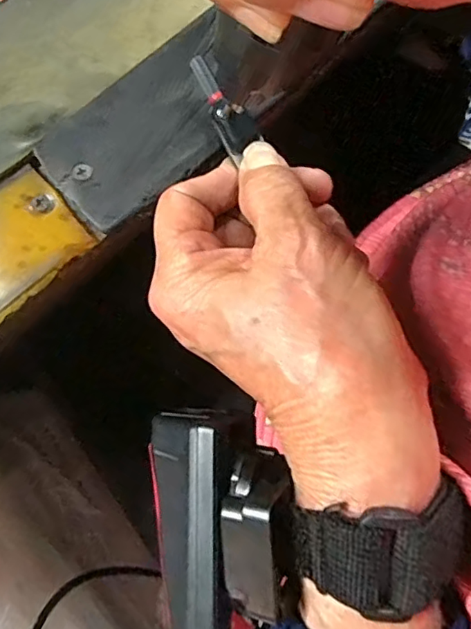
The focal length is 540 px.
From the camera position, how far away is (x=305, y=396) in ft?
0.517

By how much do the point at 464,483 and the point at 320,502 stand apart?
2.00 inches

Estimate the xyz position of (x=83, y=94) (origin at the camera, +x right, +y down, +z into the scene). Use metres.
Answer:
(-0.065, -0.095, 0.215)

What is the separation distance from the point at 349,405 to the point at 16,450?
1.092ft

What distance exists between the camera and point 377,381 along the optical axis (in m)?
0.156

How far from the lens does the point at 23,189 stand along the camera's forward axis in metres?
0.209

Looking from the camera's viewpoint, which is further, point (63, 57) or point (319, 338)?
point (63, 57)

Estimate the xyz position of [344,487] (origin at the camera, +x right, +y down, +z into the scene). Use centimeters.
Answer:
(2.7, 4.3, 16.0)

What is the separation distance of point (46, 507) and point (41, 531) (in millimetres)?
16

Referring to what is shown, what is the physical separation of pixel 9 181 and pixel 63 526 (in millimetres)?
288

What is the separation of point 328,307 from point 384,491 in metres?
0.048

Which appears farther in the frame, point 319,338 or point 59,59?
point 59,59

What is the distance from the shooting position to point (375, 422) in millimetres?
155

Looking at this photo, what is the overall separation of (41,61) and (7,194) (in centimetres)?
6.2

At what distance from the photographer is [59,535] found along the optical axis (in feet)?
1.326

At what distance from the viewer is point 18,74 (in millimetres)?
211

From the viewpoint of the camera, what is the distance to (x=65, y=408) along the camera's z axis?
1.498 feet

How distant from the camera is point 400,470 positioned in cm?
15.7

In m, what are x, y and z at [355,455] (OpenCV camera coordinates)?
(0.030, 0.035, 0.157)

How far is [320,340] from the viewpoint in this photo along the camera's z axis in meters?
0.157
